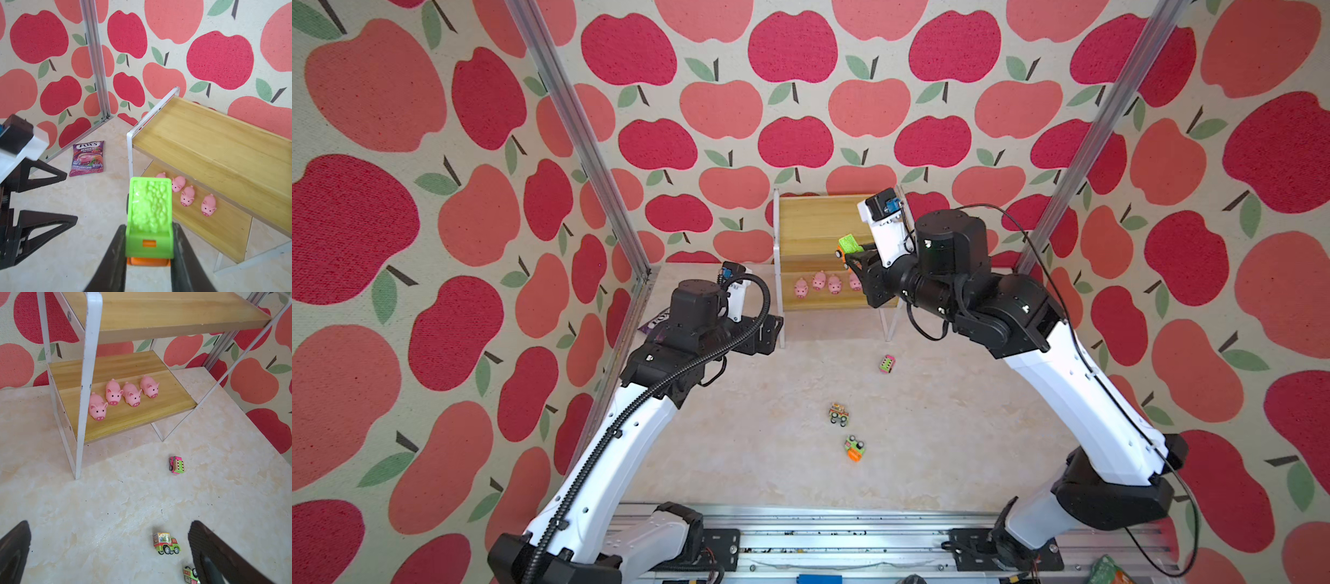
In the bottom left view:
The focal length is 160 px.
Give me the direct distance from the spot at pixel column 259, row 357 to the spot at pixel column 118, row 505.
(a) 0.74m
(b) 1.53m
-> a
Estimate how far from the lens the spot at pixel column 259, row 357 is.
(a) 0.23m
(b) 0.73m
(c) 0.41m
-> b
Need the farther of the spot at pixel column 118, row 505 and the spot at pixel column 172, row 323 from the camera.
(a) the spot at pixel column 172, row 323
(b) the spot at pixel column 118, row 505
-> b
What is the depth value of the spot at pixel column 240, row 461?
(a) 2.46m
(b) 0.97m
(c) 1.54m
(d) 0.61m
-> d
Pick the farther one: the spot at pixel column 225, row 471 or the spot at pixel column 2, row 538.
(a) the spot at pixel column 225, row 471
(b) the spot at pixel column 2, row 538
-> a
